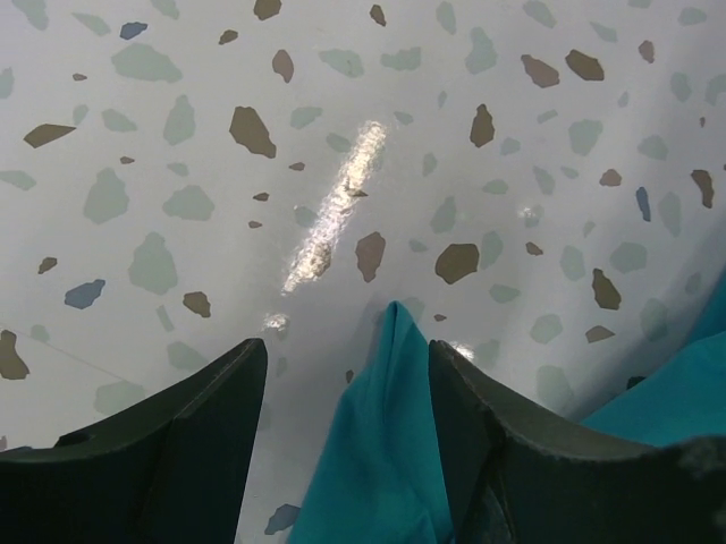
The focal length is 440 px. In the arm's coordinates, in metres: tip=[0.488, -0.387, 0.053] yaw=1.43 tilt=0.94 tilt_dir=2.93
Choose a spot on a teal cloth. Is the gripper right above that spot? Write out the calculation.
Teal cloth: pixel (377, 490)
Where the gripper would land: (341, 343)
Offset right in the picture ≈ 0.014 m
Offset up in the picture ≈ -0.059 m
Picture right, in the arm's axes = (cos(yaw), sin(yaw)) = (cos(1.43), sin(1.43)) = (0.140, 0.990)
Picture up, in the arm's axes = (-sin(yaw), cos(yaw)) = (-0.990, 0.140)
Move = offset right × picture right + offset up × picture up = 0.014 × (0.140, 0.990) + (-0.059) × (-0.990, 0.140) = (0.060, 0.006) m
New position = tip + move = (0.488, -0.387) + (0.060, 0.006) = (0.548, -0.381) m
Length of the move = √(0.060² + 0.006²) = 0.060 m
Lined up (within 0.02 m)? 0.060 ≥ 0.02, so no
